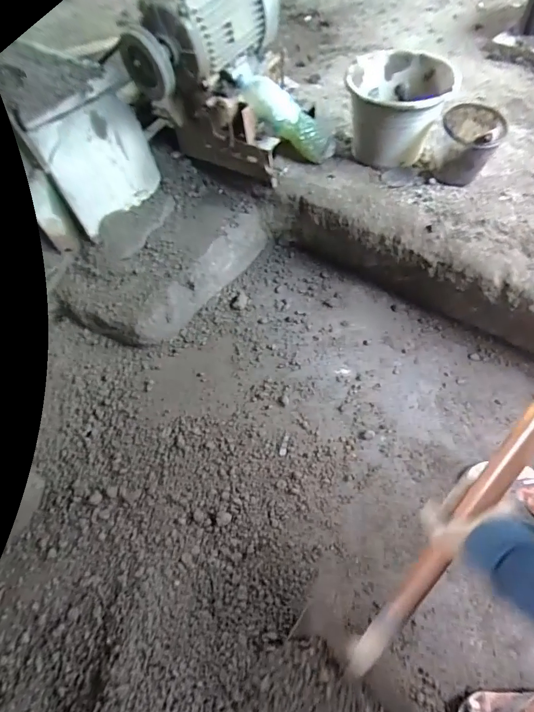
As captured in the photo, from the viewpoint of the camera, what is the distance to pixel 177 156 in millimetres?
1127

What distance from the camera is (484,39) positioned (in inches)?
51.47

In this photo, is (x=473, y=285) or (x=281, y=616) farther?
(x=473, y=285)

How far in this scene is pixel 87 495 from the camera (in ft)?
2.979

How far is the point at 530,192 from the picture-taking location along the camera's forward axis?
3.217 ft

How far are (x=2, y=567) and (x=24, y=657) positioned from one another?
180 mm

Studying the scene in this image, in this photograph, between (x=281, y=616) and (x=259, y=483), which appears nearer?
(x=281, y=616)

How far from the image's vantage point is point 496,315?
0.972m

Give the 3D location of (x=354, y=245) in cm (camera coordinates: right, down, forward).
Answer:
(22.4, -28.5, 105.2)

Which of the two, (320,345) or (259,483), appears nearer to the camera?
(259,483)

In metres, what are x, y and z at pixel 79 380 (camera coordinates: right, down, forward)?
(-0.467, 0.060, 1.019)

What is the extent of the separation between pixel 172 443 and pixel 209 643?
0.401m

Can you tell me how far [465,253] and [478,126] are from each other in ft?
1.105

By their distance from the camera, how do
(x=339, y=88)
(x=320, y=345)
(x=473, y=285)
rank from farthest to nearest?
1. (x=339, y=88)
2. (x=320, y=345)
3. (x=473, y=285)

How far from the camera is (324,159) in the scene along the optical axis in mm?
1058

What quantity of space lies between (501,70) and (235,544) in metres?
1.520

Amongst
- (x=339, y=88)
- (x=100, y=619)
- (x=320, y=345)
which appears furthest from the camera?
(x=339, y=88)

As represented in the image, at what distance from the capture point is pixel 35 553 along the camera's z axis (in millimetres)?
866

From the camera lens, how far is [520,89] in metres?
1.195

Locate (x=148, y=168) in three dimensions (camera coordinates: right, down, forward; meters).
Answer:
(-0.313, -0.493, 1.076)

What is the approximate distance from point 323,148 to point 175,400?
28.84 inches

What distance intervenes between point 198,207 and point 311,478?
775mm

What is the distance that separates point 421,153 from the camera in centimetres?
109.0
